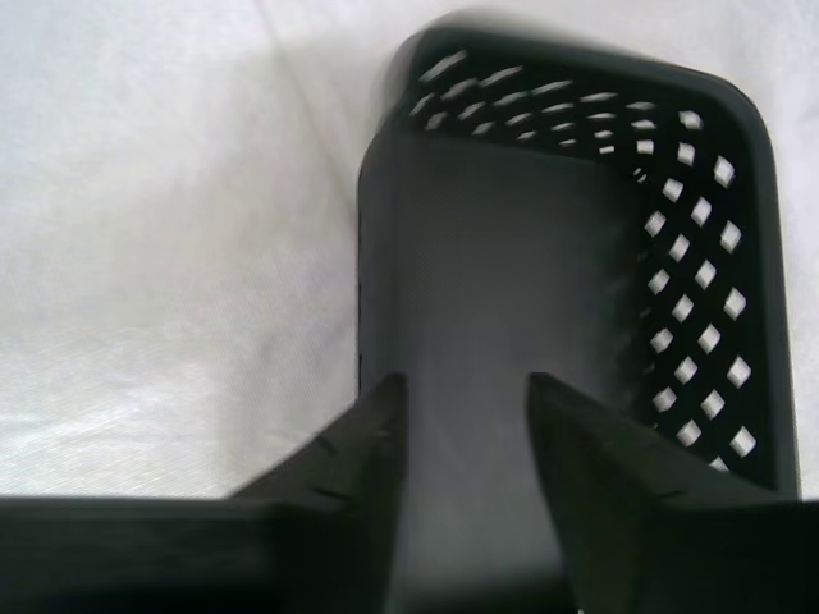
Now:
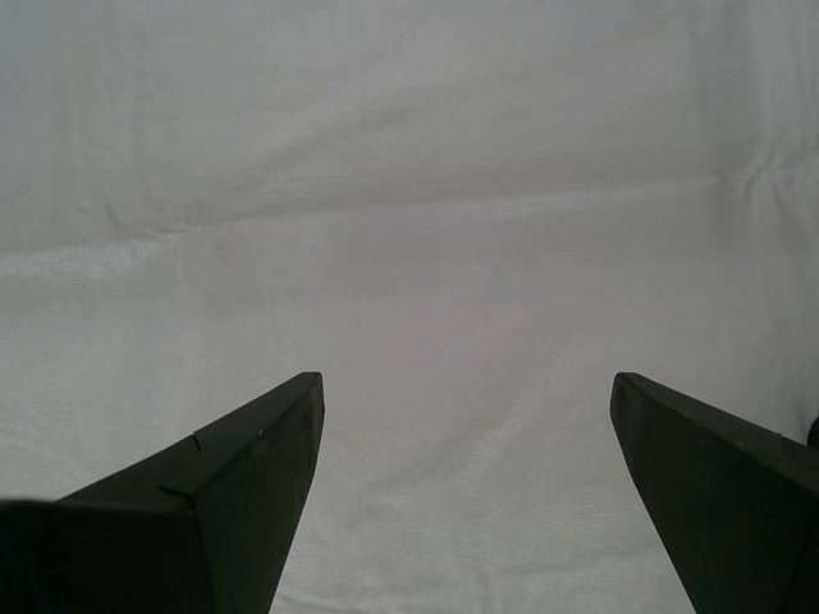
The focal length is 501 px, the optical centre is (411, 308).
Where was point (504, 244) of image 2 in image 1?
out of view
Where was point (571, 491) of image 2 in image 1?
[44, 329]
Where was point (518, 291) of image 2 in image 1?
out of view
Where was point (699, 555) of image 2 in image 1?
on the gripper
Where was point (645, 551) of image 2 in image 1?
[156, 378]
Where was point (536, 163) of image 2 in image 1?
out of view
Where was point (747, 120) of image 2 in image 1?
out of view
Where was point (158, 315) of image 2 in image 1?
out of view
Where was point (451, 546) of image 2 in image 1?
out of view
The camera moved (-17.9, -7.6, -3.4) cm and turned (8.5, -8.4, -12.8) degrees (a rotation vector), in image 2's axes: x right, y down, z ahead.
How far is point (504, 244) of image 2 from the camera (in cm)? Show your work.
In image 1: out of view, so can't triangulate
Depth by eye ≈ 24.6 cm
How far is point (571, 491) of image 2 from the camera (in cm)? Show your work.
In image 1: (44, 329)
Lens distortion: small
Without the rotation = (44, 329) rotated by (-8.5, 8.4, 12.8) degrees = (141, 331)
Disparity in x = 141 - 571 = -430 px
Pixels from centre = 141 - 411 = -270 px
Depth = (focal length * move right - pixels from centre * move ahead) / disparity = (501 * (-17.9) - (-270) * (-3.4)) / (-430) = (-8967.9 - 918) / (-430) = -9885.9 / (-430) = 23.0 cm
